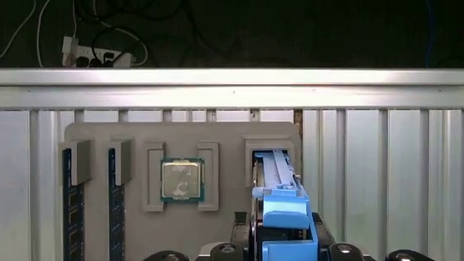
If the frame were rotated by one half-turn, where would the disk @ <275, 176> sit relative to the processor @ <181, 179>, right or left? left
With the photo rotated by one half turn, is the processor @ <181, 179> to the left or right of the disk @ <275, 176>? right
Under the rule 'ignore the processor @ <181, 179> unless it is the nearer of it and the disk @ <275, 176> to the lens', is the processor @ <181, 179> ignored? yes
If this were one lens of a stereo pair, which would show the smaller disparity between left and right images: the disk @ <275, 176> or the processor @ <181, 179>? the processor
